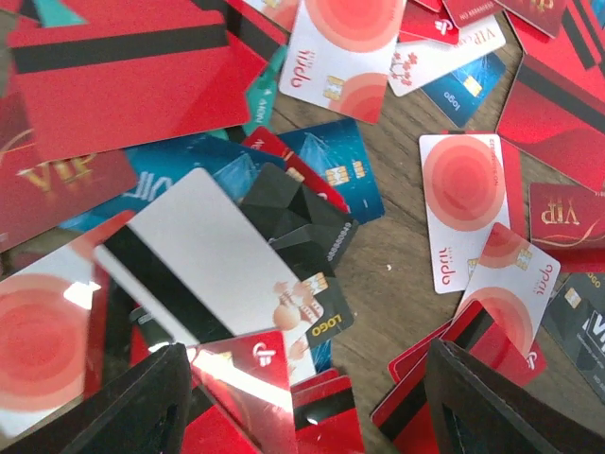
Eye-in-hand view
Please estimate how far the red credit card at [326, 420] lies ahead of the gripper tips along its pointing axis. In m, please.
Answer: 0.048
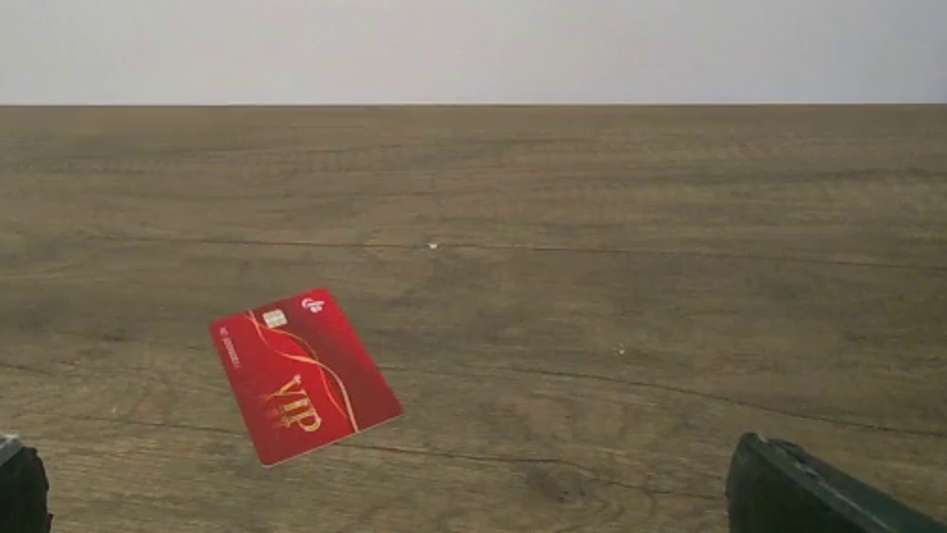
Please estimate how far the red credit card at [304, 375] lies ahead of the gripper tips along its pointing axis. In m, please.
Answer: 0.161
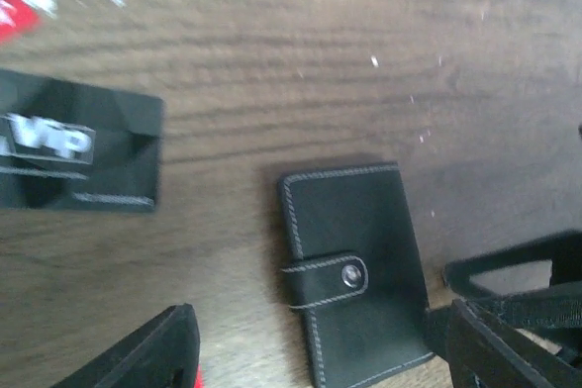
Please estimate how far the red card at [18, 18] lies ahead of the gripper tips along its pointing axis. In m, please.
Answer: 0.096
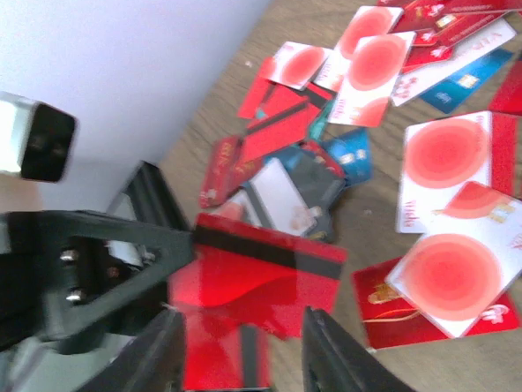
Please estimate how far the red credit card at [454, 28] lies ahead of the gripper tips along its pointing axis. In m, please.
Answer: 0.225
